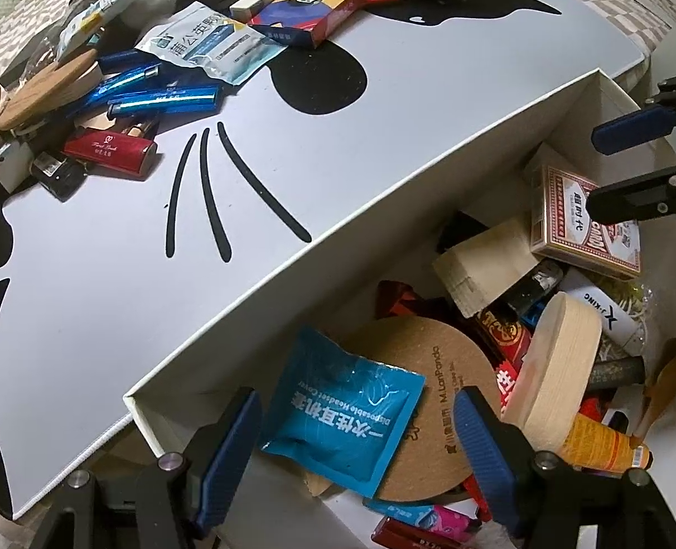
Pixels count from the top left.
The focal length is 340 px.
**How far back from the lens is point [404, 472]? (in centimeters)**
15 cm.

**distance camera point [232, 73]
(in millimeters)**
184 mm.

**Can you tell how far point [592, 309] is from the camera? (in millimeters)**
139 mm.

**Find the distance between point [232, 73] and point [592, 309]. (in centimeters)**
25 cm.

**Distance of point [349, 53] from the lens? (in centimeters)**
20 cm.

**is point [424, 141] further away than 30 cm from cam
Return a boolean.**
False

